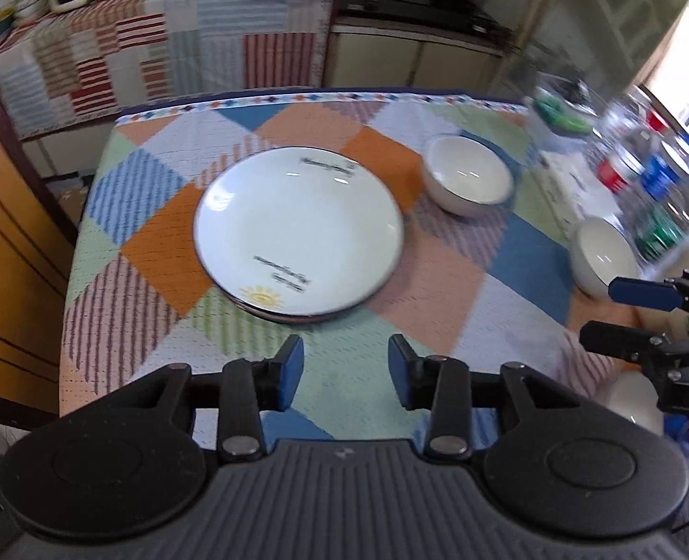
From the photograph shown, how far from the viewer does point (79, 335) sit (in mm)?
291

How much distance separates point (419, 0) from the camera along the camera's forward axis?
103.2cm

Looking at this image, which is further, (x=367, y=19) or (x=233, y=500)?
(x=367, y=19)

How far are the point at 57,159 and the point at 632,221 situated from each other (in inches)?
74.06

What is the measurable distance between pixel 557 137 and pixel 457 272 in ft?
1.10

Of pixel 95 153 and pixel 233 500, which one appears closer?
pixel 233 500

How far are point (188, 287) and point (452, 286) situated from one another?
282mm

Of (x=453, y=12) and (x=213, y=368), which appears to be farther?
(x=453, y=12)

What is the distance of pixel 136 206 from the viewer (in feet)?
1.23

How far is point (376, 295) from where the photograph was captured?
363 millimetres

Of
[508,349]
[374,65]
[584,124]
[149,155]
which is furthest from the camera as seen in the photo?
[374,65]

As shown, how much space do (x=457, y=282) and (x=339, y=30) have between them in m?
1.08

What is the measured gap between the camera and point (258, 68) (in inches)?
42.48

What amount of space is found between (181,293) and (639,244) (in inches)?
22.90

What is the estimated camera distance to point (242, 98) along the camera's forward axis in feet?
1.62

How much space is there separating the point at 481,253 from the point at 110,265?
435mm

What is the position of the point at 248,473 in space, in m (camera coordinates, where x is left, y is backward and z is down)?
(0.017, -0.054, 0.034)

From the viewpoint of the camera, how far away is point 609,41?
0.58 metres

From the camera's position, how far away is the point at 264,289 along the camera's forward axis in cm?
31.7

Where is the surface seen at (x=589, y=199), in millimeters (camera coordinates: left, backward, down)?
(-353, -411, -111)

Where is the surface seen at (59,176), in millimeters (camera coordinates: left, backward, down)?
(1304, -1175, -453)

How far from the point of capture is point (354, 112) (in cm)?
50.6

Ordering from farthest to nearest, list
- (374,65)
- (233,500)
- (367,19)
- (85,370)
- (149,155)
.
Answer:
1. (374,65)
2. (367,19)
3. (149,155)
4. (85,370)
5. (233,500)
